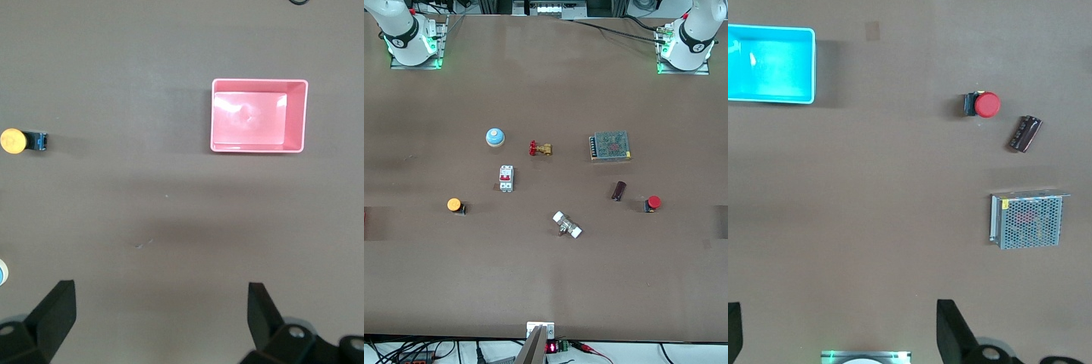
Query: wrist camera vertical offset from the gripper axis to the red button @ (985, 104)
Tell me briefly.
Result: Just 6.0in up.
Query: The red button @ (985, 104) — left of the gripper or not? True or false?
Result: False.
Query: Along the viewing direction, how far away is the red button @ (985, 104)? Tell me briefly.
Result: 19.8in or so.
